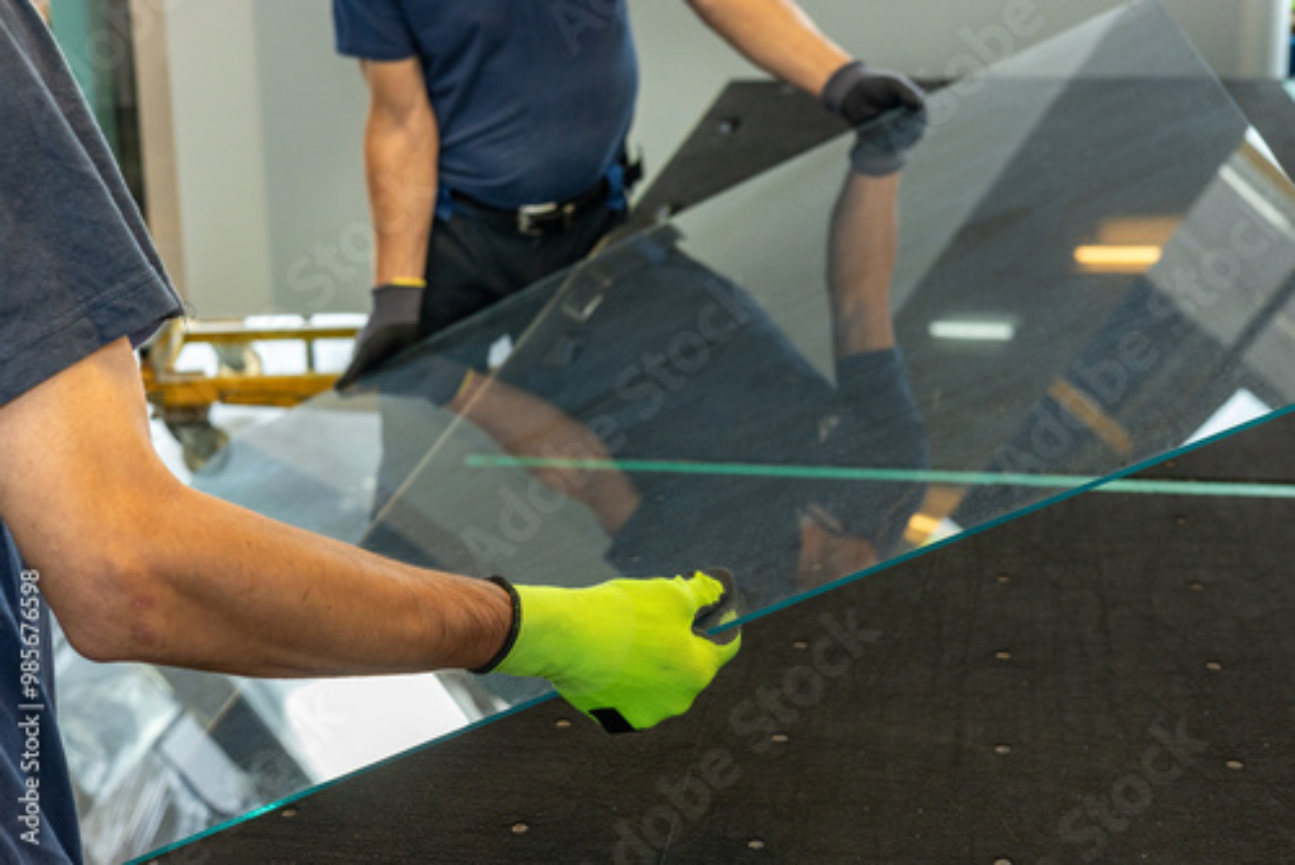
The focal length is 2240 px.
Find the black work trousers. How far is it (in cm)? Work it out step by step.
Position in the image: (498, 260)
Edge pixels: (423, 296), (622, 213)
Size in pixels = √((622 − 423)² + (296 − 213)²) = 216 px
Physical size ≈ 38.4 cm
Distance = focal length × physical size / size in pixels = 2240 × 38.4 / 216 = 398.2 cm
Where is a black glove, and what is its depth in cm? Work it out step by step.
Position in the image: (384, 330)
Edge pixels: (345, 389), (415, 286)
Size in pixels = √((415 − 345)² + (389 − 286)²) = 125 px
Physical size ≈ 19.8 cm
Distance = focal length × physical size / size in pixels = 2240 × 19.8 / 125 = 354.8 cm
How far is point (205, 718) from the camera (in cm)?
240.5
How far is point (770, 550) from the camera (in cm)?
240.7
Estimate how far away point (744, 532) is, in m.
2.464
